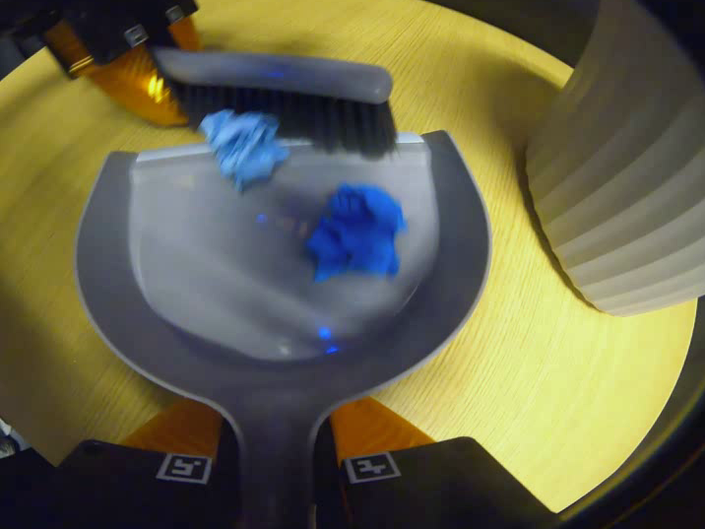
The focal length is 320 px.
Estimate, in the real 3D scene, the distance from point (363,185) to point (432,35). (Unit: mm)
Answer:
roughly 211 millimeters
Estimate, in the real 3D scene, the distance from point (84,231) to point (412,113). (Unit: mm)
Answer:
roughly 208 millimeters
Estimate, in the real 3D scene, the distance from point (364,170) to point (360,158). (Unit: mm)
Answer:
roughly 9 millimeters
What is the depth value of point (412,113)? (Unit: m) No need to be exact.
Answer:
roughly 0.18 meters
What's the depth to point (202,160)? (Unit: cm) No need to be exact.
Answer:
roughly 15 centimeters
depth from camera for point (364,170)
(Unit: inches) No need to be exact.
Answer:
roughly 7 inches
